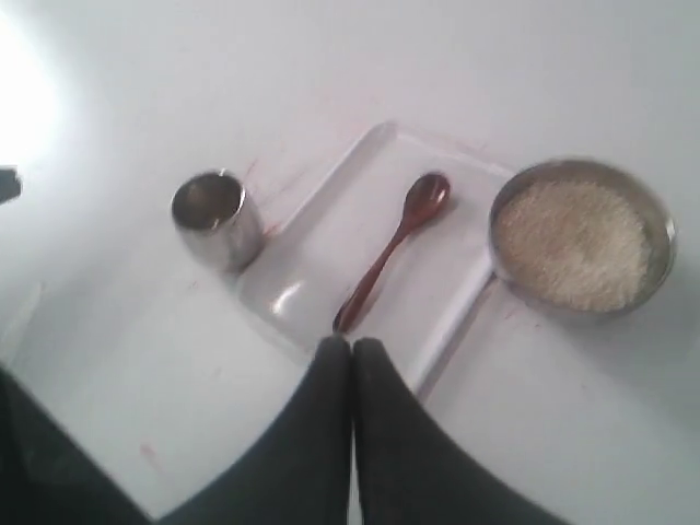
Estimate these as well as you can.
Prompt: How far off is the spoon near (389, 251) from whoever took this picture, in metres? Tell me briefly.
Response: That's 0.52 m.

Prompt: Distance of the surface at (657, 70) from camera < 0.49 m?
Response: nope

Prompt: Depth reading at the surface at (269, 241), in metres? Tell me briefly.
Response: Roughly 0.56 m.

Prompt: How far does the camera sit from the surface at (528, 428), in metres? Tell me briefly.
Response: 0.42 m, roughly.

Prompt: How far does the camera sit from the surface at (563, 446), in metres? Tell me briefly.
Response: 0.41 m, roughly.

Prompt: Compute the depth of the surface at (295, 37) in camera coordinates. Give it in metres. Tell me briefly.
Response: Roughly 0.74 m from the viewpoint.

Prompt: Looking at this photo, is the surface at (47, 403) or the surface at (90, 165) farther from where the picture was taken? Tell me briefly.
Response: The surface at (90, 165), it's more distant.

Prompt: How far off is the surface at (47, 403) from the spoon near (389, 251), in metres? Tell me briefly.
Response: It's about 0.34 m.

